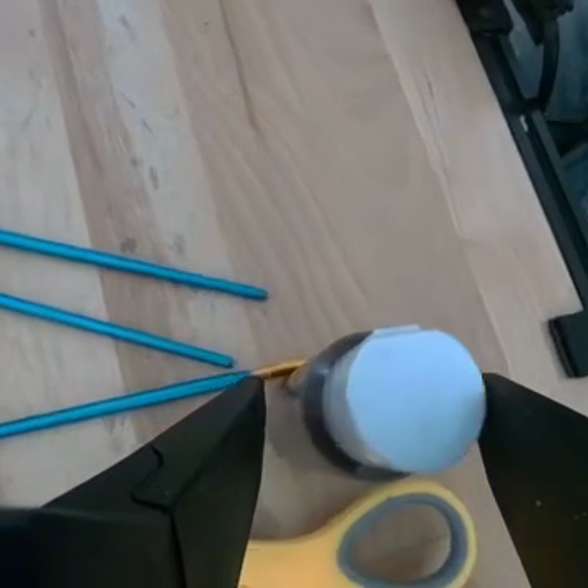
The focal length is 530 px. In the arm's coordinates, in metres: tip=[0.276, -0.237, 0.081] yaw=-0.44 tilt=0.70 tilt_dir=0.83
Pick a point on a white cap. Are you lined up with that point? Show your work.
White cap: at (397, 400)
Spot straight below the gripper: (365, 391)
Gap right in the picture ≈ 0.001 m
Gap up in the picture ≈ -0.004 m
Picture right, in the arm's axes = (cos(yaw), sin(yaw)) = (cos(-0.44), sin(-0.44)) = (0.905, -0.426)
Picture up, in the arm's axes = (-sin(yaw), cos(yaw)) = (0.426, 0.905)
Move = gap right * picture right + gap up * picture up = 0.001 * (0.905, -0.426) + (-0.004) * (0.426, 0.905) = (-0.001, -0.004) m
New position = tip + move = (0.276, -0.237) + (-0.001, -0.004) = (0.275, -0.241) m
Distance to move = sqrt((-0.001)^2 + (-0.004)^2) = 0.004 m
Lined up (within 0.02 m)? 0.004 < 0.02, so yes
